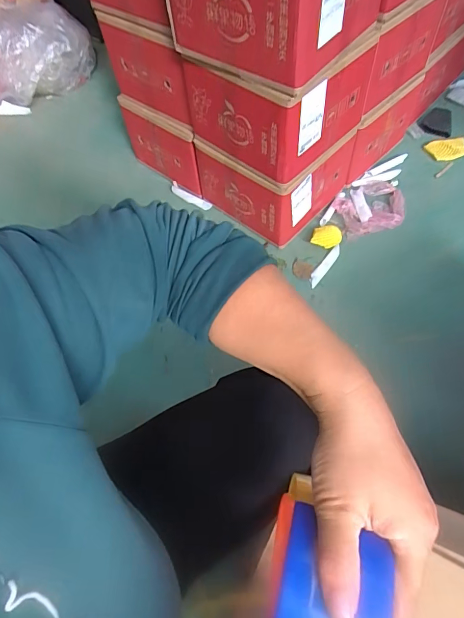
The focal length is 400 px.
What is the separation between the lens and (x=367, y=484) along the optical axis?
22.0 cm

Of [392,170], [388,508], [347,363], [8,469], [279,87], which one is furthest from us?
[392,170]

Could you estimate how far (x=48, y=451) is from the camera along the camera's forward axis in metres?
0.195

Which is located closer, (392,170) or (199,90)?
(199,90)

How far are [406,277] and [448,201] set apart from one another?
0.282 metres

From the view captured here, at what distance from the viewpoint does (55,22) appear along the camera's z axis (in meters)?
1.565

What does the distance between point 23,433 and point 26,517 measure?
0.119ft

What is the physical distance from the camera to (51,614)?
18.1cm

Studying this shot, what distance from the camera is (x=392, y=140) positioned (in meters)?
1.168

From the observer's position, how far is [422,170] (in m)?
1.191

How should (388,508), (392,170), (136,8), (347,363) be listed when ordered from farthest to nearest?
(392,170), (136,8), (347,363), (388,508)

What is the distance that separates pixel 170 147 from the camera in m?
1.120

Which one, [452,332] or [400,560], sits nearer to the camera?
[400,560]

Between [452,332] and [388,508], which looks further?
[452,332]

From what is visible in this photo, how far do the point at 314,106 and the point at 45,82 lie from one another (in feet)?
4.064

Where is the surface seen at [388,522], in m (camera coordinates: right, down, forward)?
(0.084, 0.114, 0.217)

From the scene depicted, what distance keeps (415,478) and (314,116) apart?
734 mm

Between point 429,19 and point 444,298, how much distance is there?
647 millimetres

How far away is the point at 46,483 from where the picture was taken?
0.189 metres

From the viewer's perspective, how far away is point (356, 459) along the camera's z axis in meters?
0.228

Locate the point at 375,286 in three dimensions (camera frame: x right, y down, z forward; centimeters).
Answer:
(38.0, -6.0, 107.0)

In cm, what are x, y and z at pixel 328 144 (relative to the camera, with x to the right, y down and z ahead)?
(21.6, -37.1, 90.9)

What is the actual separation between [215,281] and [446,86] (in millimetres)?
1447
